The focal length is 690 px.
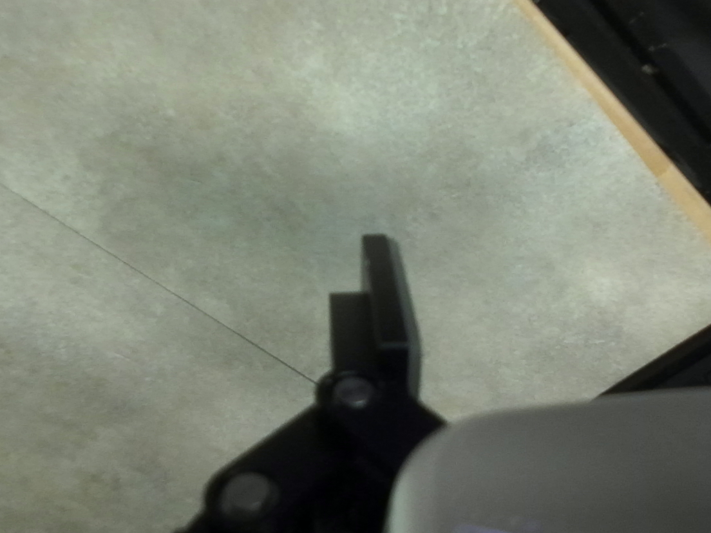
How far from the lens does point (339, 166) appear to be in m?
0.246

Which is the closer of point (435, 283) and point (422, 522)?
point (422, 522)

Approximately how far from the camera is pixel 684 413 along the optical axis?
8.2 cm

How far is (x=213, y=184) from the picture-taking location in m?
0.248

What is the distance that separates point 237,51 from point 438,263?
111mm

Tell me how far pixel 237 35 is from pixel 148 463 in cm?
21.9

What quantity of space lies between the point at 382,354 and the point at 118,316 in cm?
20.0

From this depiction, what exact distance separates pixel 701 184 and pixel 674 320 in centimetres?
6.2

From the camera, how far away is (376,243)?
13.9cm

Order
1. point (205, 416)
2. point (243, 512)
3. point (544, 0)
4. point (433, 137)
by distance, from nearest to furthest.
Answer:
1. point (243, 512)
2. point (544, 0)
3. point (433, 137)
4. point (205, 416)

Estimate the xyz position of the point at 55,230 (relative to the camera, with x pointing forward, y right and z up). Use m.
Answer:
(0.257, -0.112, 0.013)

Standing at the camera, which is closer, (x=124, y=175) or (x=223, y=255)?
(x=124, y=175)

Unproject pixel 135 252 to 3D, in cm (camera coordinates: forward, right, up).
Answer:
(26.5, -8.4, 0.5)

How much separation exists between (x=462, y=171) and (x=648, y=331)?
0.116 metres

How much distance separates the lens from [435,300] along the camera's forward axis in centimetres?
28.4

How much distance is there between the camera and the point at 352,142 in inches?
9.48

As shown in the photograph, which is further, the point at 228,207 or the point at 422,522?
the point at 228,207

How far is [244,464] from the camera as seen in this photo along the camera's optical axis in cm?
10.0

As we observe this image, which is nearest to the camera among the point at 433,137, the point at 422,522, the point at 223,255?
the point at 422,522

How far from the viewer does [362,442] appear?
0.098 meters

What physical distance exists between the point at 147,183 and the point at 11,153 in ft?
0.155

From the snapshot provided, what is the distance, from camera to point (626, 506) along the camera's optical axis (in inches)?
2.81

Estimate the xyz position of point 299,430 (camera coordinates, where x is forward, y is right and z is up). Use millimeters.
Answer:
(107, -9, -25)
